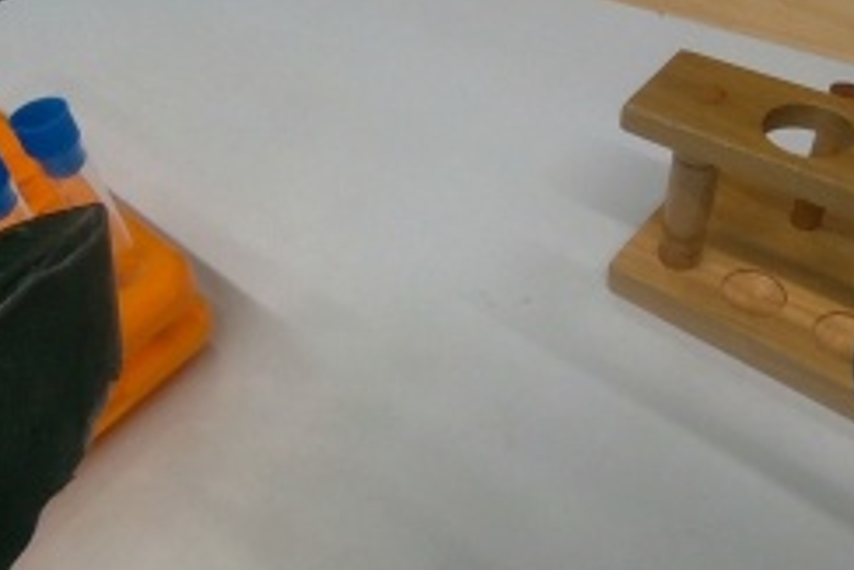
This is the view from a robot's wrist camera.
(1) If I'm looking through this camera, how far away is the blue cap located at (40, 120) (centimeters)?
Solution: It's roughly 20.7 cm from the lens.
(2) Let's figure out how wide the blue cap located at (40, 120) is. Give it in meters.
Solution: roughly 0.015 m
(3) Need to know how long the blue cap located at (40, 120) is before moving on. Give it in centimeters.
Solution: 2.2 cm, roughly.
